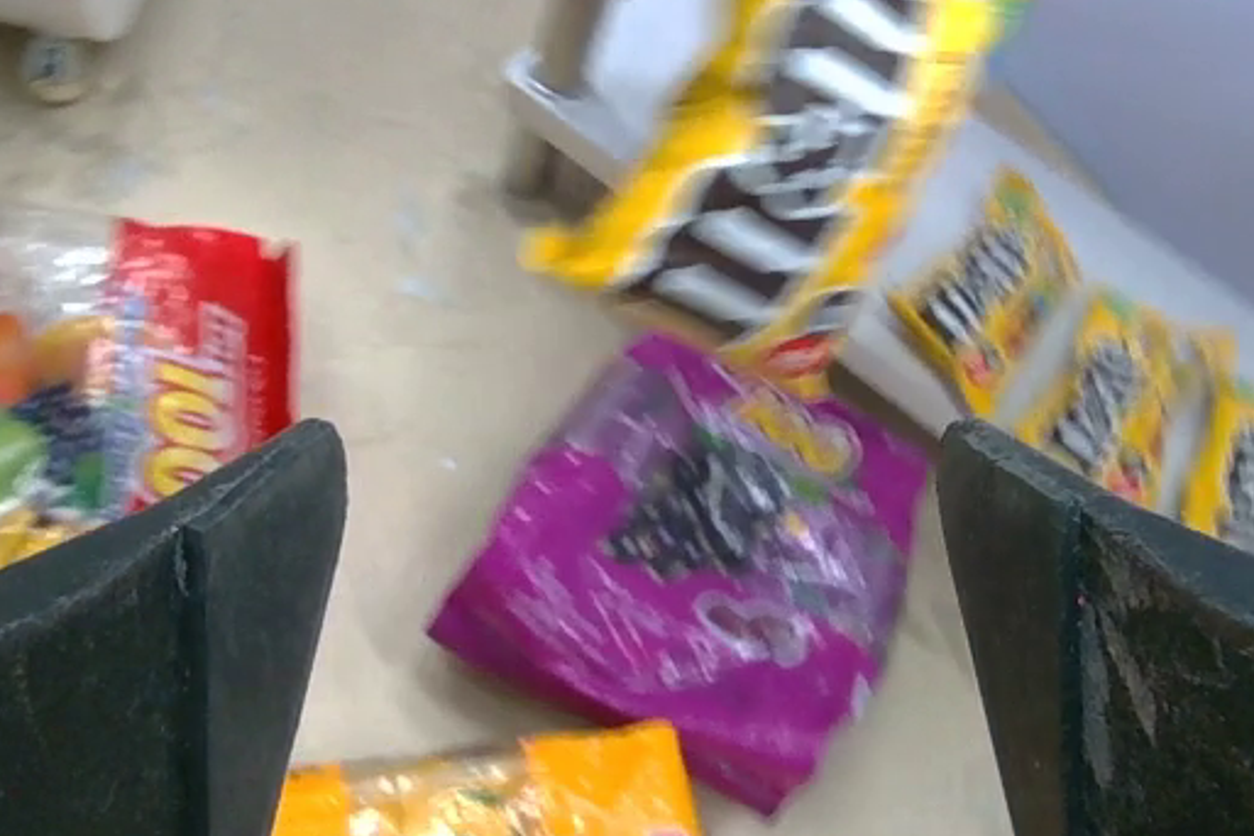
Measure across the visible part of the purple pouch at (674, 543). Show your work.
Physical size ≈ 13.9 cm
Opposite edges: (526, 467), (883, 650)
Size in the image = sqrt((883 - 526)^2 + (650 - 467)^2) = 401 px
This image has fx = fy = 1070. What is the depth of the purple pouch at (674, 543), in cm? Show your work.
Distance = focal length * physical size / size in the image = 1070 * 13.9 / 401 = 37.1 cm
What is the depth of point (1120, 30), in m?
0.68
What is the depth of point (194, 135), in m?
0.48
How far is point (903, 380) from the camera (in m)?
0.43
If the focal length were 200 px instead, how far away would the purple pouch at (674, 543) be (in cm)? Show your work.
Distance = focal length * physical size / size in the image = 200 * 13.9 / 401 = 6.9 cm
